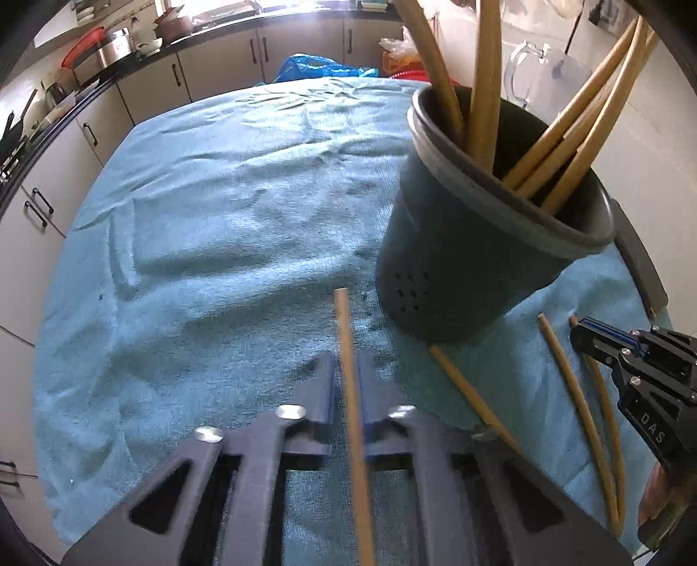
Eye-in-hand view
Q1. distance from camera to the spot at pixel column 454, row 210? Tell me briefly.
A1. 0.064 metres or so.

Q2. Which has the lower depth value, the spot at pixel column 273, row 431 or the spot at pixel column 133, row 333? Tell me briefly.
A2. The spot at pixel column 273, row 431 is nearer the lens.

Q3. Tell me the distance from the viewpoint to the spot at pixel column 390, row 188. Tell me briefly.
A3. I'd estimate 0.188 metres.

